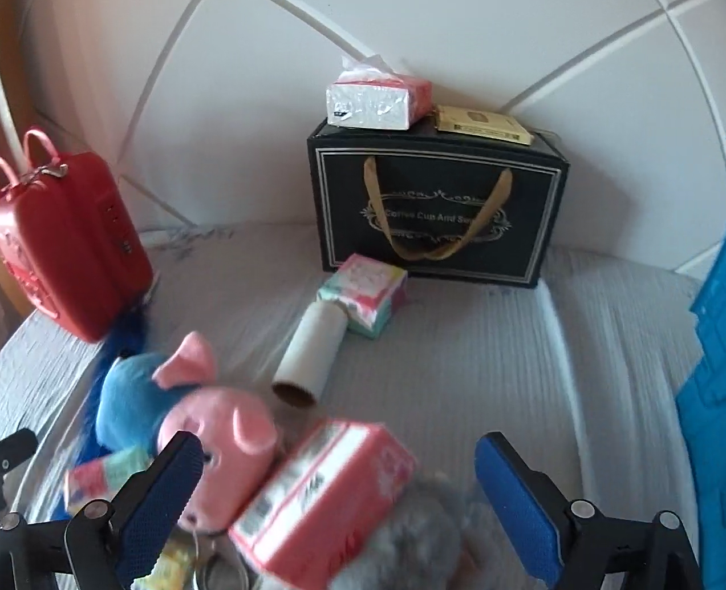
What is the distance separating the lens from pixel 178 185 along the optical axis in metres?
0.534

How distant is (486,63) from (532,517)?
460 millimetres

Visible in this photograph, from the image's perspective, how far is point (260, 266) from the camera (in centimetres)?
47.2

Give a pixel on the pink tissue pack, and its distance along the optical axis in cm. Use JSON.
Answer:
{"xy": [329, 509], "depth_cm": 16.7}

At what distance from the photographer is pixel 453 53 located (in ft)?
1.148

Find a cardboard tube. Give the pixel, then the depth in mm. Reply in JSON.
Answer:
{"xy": [309, 353], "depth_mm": 310}

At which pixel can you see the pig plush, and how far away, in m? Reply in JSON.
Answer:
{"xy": [220, 430], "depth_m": 0.211}

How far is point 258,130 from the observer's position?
0.457 metres

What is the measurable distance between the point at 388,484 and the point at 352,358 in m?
0.170

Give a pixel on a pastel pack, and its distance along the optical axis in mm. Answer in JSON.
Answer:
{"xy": [366, 293], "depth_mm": 351}

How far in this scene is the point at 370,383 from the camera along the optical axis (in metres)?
0.326

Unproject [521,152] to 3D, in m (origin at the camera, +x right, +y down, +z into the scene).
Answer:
(0.159, -0.146, 0.307)

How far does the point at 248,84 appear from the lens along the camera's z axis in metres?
0.409

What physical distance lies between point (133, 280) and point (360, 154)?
0.313 metres

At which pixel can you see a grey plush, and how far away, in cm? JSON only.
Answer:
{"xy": [392, 589], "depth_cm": 12.9}

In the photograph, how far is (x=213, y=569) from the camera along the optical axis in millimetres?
181

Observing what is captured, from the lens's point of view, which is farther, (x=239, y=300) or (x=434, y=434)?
(x=239, y=300)

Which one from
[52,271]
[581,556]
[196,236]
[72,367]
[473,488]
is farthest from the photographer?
[196,236]

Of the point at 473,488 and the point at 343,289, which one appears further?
the point at 343,289

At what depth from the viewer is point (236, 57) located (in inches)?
14.98

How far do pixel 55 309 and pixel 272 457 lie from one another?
0.353 m

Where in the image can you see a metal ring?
(218,576)

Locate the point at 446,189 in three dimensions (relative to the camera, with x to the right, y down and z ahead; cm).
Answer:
(8.7, -11.0, 34.6)
